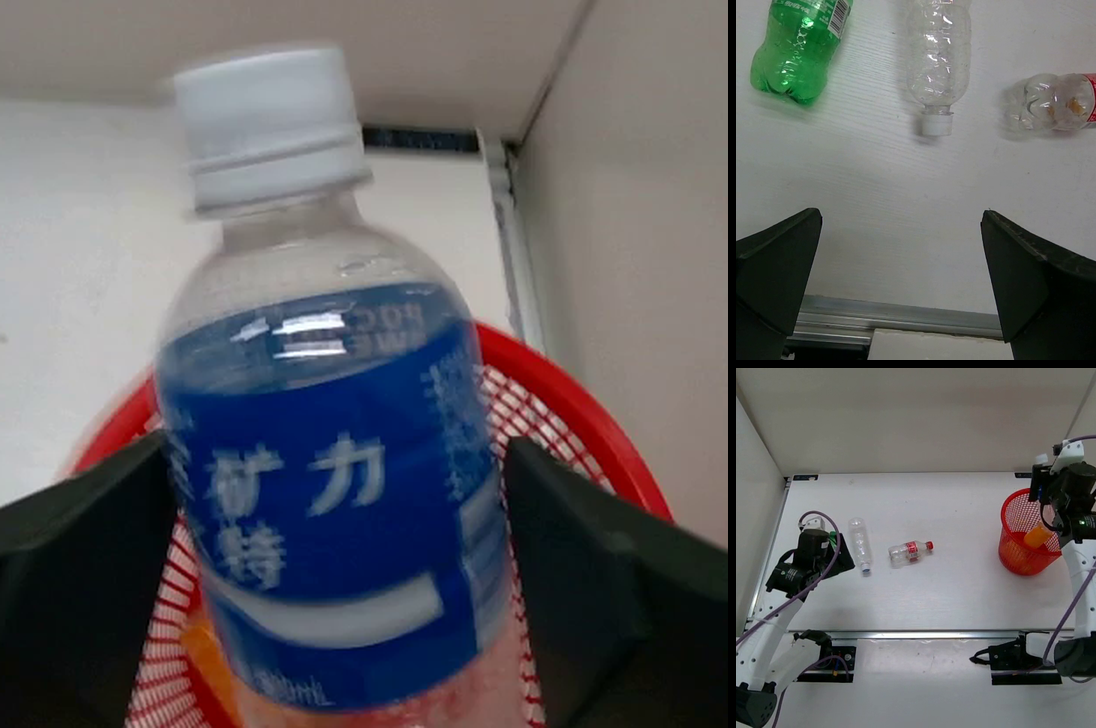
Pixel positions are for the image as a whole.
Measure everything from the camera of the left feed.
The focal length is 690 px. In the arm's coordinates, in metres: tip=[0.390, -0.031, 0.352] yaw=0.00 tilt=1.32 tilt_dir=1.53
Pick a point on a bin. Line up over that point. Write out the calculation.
Bin: pixel (585, 415)
Spot straight below the gripper: (342, 453)
Offset right in the picture ~ 0.122 m
Offset up in the picture ~ 0.064 m
Picture right, in the arm's axes = (cos(yaw), sin(yaw)) = (cos(0.00), sin(0.00)) = (1.000, 0.000)
Picture up, in the arm's axes = (-sin(yaw), cos(yaw)) = (0.000, 1.000)
Move = offset right * picture right + offset up * picture up = 0.122 * (1.000, 0.000) + 0.064 * (0.000, 1.000) = (0.122, 0.064) m
Target = tip + move = (0.390, -0.031) + (0.122, 0.064) = (0.512, 0.033) m
Distance to move = sqrt(0.122**2 + 0.064**2) = 0.138 m
Lined up before the move (within 0.02 m)? 0.138 >= 0.02, so no
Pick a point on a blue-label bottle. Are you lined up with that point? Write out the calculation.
Blue-label bottle: pixel (322, 533)
Spot straight below the gripper: (342, 453)
Offset right in the picture ~ -0.006 m
Offset up in the picture ~ -0.023 m
Picture right, in the arm's axes = (cos(yaw), sin(yaw)) = (cos(0.00), sin(0.00)) = (1.000, 0.000)
Picture up, in the arm's axes = (-sin(yaw), cos(yaw)) = (0.000, 1.000)
Move = offset right * picture right + offset up * picture up = -0.006 * (1.000, 0.000) + (-0.023) * (0.000, 1.000) = (-0.006, -0.023) m
Target = tip + move = (0.390, -0.031) + (-0.006, -0.023) = (0.384, -0.054) m
Distance to move = sqrt((-0.006)**2 + (-0.023)**2) = 0.024 m
Lined up (within 0.02 m)? 0.024 >= 0.02, so no
